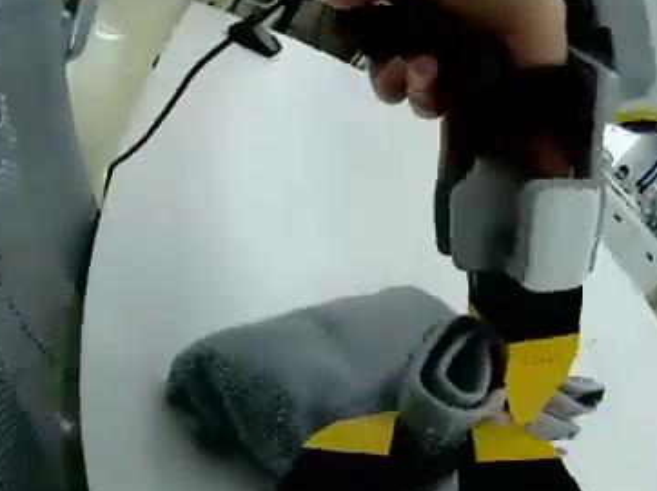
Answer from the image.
Let me know whether pixel (178, 142) is farther from the camera than 0.4 m.

No

Let me know whether pixel (456, 288) is farther from the camera than 0.2 m.

Yes

Let me know whether pixel (594, 334) is farther from the camera than 0.2 m.

Yes

Let me know whether pixel (527, 53) is farther from the camera than 0.2 m.

No

Let me know whether pixel (617, 57) is farther from the camera than 0.17 m.

No

how far past pixel (549, 247) is pixel (249, 60), depth-wise

Approx. 0.437 m

